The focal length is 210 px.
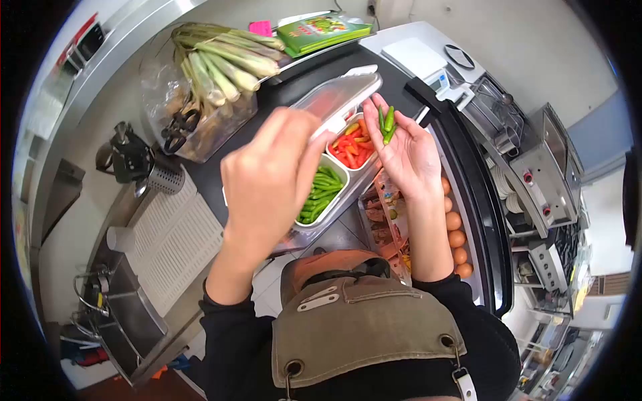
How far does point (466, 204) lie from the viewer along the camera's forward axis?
14.51 inches

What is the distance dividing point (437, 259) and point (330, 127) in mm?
263

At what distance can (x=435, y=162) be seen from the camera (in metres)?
0.229

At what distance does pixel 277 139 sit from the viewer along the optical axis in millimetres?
132

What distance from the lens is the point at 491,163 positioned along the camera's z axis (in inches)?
36.64

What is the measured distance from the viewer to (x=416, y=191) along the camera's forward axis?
0.243 m

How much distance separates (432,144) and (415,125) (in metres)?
0.033

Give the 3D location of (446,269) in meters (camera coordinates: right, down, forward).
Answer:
(0.208, 0.122, 0.293)

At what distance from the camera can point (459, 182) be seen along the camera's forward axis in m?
0.378

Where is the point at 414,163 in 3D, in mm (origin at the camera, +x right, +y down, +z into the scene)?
(112, -45, 240)

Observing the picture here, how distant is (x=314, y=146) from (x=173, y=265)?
0.715m

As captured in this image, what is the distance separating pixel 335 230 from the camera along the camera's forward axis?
146.0cm

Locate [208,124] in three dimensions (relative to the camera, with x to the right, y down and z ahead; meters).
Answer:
(-0.195, -0.123, 0.284)

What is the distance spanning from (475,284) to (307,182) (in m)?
0.473

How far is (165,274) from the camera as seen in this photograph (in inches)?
21.19

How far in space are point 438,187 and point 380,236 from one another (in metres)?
0.757

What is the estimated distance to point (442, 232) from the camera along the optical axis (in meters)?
0.269
